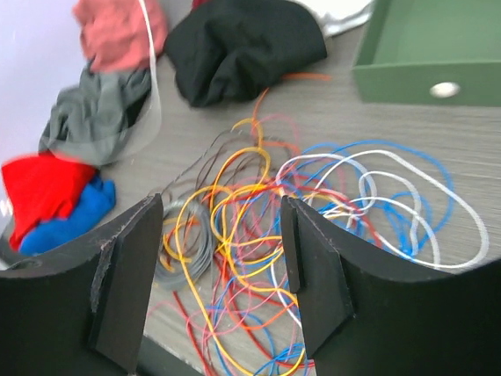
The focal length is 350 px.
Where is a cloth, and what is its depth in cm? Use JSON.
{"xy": [235, 46], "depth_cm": 50.5}
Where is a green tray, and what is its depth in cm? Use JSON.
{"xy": [434, 47], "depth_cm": 41.2}
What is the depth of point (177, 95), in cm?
61.7
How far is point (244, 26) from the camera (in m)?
0.495
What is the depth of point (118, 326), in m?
0.091
